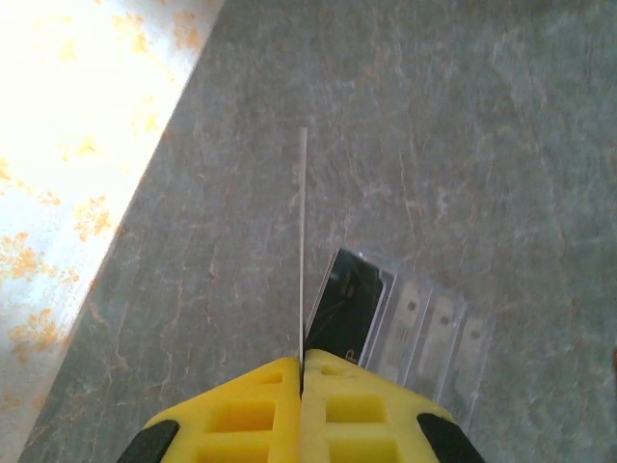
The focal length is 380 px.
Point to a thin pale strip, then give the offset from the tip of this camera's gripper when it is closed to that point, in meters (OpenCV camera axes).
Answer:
[302,241], offset (-0.003, -0.025, 0.288)

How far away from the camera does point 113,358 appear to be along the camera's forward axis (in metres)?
0.412

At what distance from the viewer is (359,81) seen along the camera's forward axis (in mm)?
436

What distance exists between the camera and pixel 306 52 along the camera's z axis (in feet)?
1.577

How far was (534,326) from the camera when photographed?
29.5cm

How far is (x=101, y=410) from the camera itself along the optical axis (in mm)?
393

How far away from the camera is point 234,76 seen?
508mm

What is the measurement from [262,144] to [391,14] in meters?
0.223

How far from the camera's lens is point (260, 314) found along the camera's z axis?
37.3 centimetres

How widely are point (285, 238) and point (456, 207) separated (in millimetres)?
168

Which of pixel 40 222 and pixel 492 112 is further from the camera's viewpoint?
pixel 40 222

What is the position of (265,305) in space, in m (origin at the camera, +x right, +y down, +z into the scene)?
(-0.038, 0.072, 0.375)

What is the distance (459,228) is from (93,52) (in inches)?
16.81

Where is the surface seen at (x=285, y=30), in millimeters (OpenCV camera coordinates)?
(-24, -272, 508)

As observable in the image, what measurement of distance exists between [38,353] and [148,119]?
0.308 metres

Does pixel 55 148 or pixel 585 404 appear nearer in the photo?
pixel 585 404

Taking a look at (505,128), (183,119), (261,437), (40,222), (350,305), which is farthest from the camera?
(183,119)

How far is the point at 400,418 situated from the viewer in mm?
63
